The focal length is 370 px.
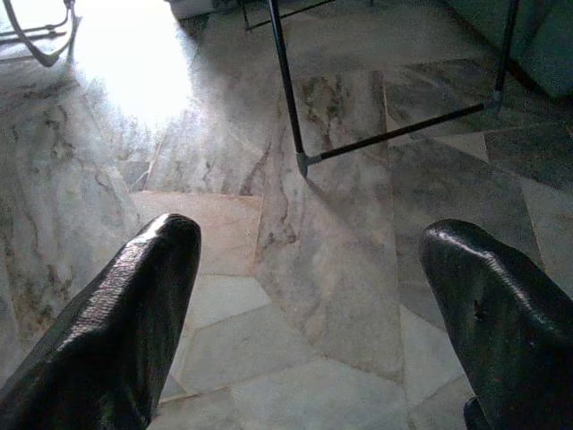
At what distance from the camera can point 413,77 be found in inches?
39.85

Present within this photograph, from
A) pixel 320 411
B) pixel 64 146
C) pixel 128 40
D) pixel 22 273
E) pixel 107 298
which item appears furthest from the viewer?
pixel 128 40

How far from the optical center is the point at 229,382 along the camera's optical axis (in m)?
0.628

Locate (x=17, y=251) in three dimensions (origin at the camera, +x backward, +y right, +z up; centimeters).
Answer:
(-78.4, -58.8, -7.7)

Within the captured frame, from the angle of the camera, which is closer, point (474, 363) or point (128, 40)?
point (474, 363)

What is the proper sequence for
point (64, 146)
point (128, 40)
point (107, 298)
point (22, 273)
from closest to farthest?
point (107, 298) → point (22, 273) → point (64, 146) → point (128, 40)

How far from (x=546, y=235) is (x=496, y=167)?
18.4 centimetres

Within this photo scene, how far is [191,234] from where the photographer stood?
0.309 ft

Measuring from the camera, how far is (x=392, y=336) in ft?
2.155

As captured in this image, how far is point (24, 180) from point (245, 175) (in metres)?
0.542

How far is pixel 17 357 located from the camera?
663 millimetres

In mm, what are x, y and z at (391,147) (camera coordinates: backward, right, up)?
(-885, 246, 165)

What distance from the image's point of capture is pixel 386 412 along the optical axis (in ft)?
1.950

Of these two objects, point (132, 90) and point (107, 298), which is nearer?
point (107, 298)

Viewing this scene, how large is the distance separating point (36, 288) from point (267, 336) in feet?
1.586

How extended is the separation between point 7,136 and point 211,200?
61.2 cm

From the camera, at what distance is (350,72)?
103.6 cm

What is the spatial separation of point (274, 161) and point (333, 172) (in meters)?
0.143

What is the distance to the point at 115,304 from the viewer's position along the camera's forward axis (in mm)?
61

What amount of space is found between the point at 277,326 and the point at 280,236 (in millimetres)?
189

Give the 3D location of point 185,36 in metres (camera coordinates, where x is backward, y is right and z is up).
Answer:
(-1.166, -0.335, 0.575)

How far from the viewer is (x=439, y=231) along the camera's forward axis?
9.2 centimetres

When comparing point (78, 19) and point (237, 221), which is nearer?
point (237, 221)
